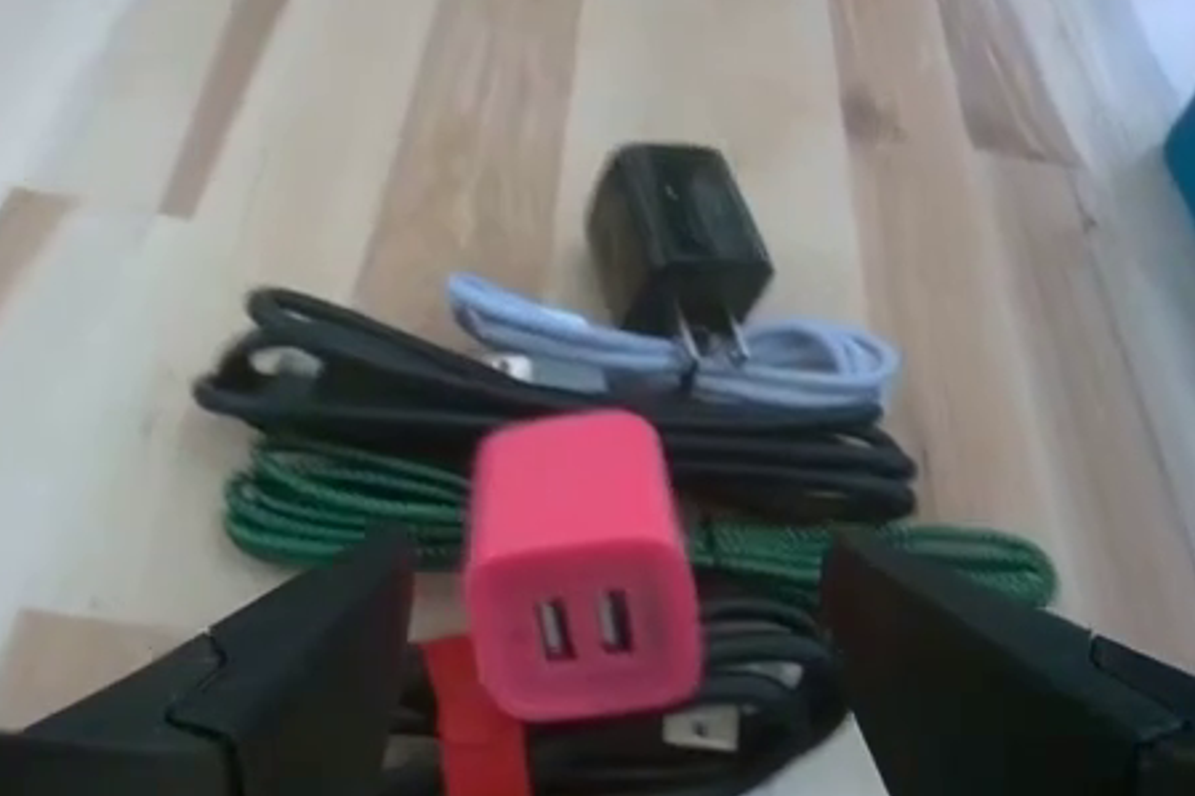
<question>With y growing downward, would a filter keeping objects whose y is greater than the y of the black plug @ (677,240) keep the red charger @ (576,565)?</question>
<answer>yes</answer>
<question>If rows were numbered upward starting from the bottom edge, which of the red charger @ (576,565) or the black plug @ (677,240) would be in a higher-numbered row?</question>
<answer>the black plug</answer>
<question>Cutting a taut straight cable from the camera to each object, which object, the black plug @ (677,240) or the red charger @ (576,565), gets the longer cable?</question>
<answer>the black plug</answer>
